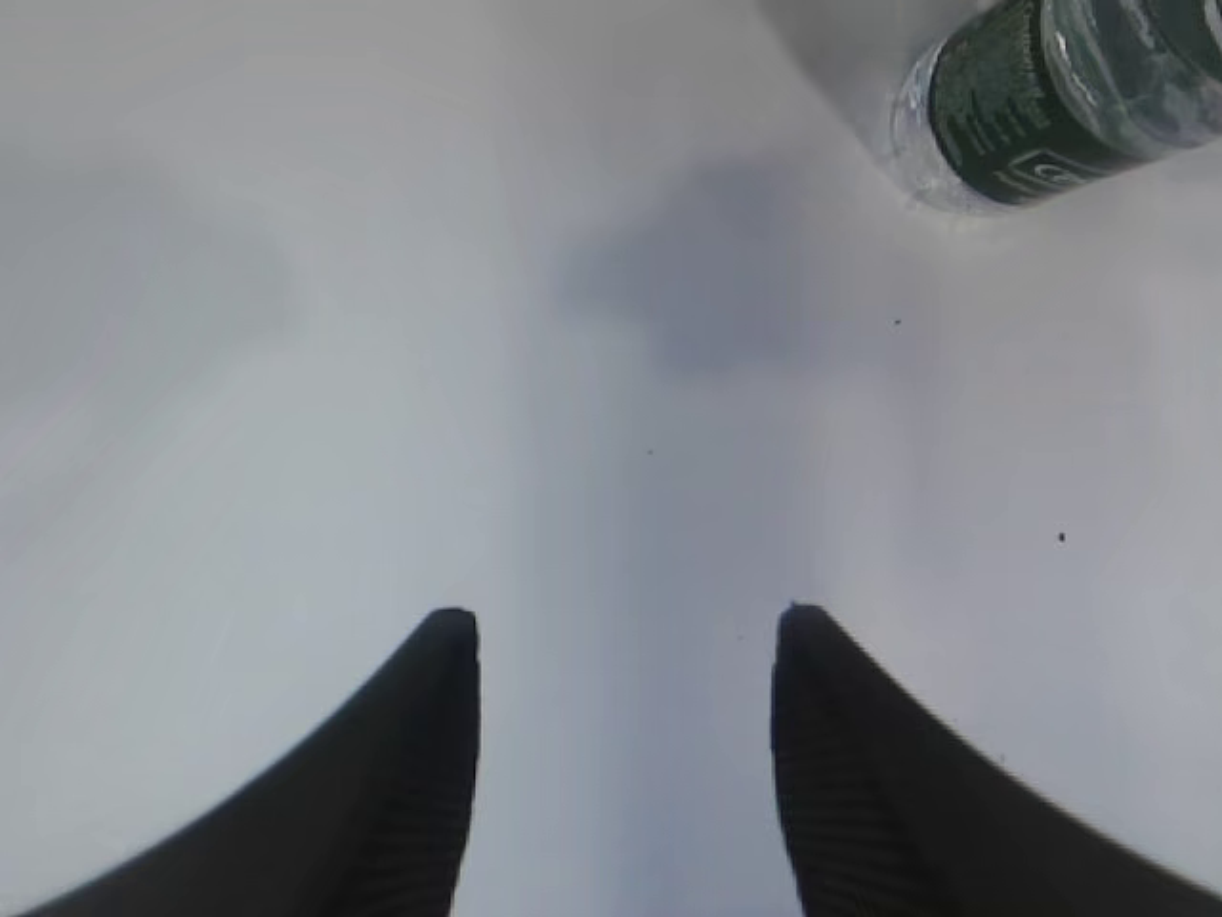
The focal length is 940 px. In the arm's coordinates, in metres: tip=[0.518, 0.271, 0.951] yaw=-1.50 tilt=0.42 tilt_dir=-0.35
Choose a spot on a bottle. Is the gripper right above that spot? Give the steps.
Bottle: at (1051, 96)
Where the gripper would land: (520, 537)
Error right in the image ≈ 0.125 m
Error up in the image ≈ 0.116 m
Image right, in the arm's axes = (cos(yaw), sin(yaw)) = (cos(-1.50), sin(-1.50)) = (0.071, -0.997)
Image up, in the arm's axes = (-sin(yaw), cos(yaw)) = (0.997, 0.071)
Move = error right × image right + error up × image up = 0.125 × (0.071, -0.997) + 0.116 × (0.997, 0.071) = (0.125, -0.116) m
Goal = tip + move = (0.518, 0.271) + (0.125, -0.116) = (0.643, 0.155) m
Distance to move = √(0.125² + (-0.116)²) = 0.171 m
Lined up (within 0.02 m)? 0.171 ≥ 0.02, so no
